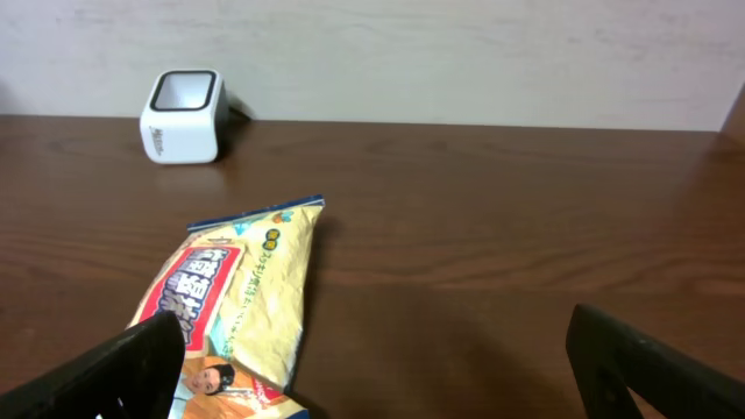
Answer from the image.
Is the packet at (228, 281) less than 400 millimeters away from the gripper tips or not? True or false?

true

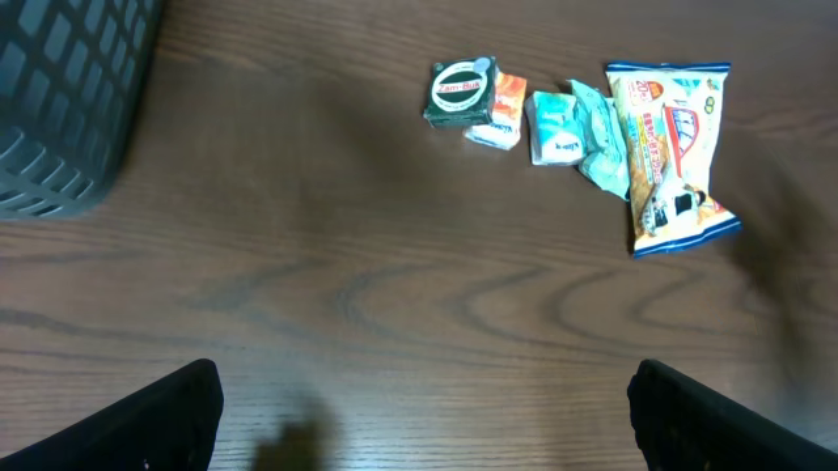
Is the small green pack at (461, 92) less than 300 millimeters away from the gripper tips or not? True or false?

false

